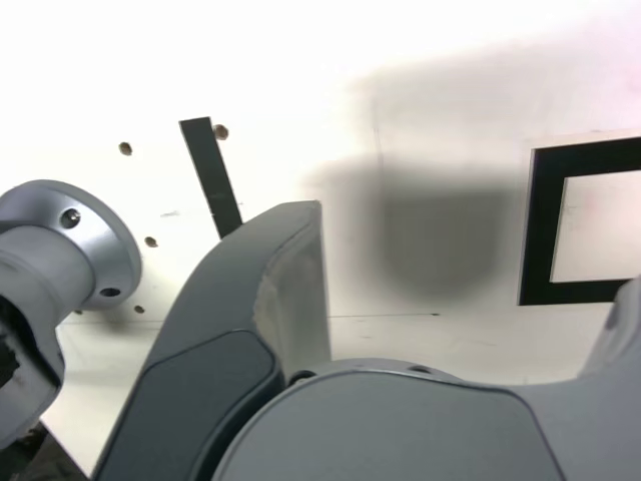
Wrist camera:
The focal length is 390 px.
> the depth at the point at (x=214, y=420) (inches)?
about 2.4 in
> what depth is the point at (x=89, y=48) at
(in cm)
about 21.1 cm
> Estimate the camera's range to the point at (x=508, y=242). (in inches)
about 9.2 in
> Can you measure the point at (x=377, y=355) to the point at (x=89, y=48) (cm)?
about 27.0 cm
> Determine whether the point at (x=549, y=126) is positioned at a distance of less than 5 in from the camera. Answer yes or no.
no
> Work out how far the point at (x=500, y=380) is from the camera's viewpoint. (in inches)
about 11.6 in
